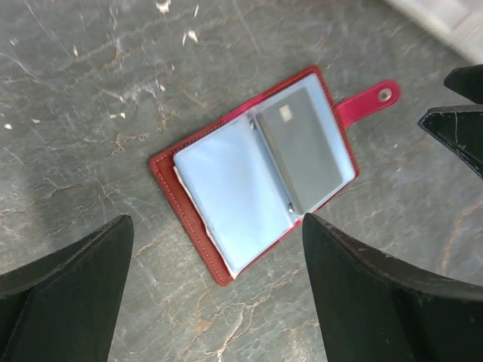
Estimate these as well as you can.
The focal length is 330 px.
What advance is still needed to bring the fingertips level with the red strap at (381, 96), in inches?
6.6

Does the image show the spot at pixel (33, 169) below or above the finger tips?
above

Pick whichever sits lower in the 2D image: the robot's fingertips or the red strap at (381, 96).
the robot's fingertips

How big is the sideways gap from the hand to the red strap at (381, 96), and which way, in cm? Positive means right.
+15.0

